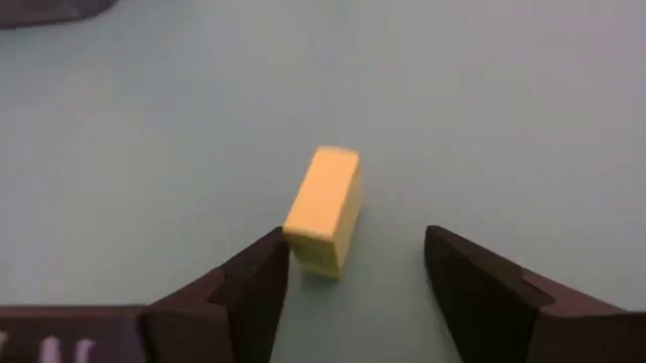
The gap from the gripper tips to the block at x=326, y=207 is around 2 cm.
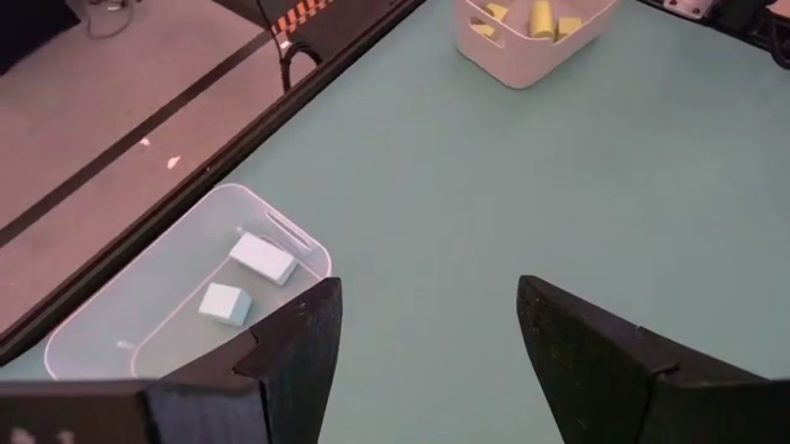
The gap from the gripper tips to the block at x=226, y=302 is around 30 cm.
